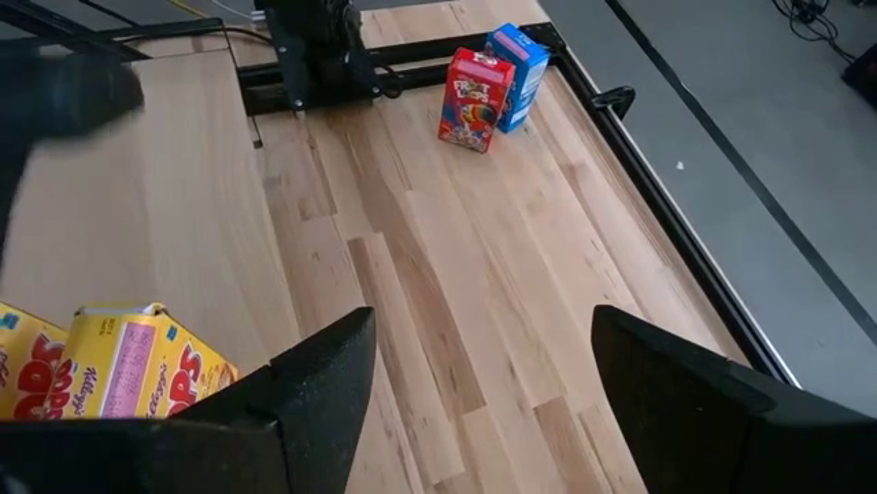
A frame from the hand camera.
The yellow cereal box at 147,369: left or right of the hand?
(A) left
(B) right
(A) left
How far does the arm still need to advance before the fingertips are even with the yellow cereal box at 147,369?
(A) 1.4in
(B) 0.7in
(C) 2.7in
(C) 2.7in
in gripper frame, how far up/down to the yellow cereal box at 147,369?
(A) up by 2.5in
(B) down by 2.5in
(B) down by 2.5in
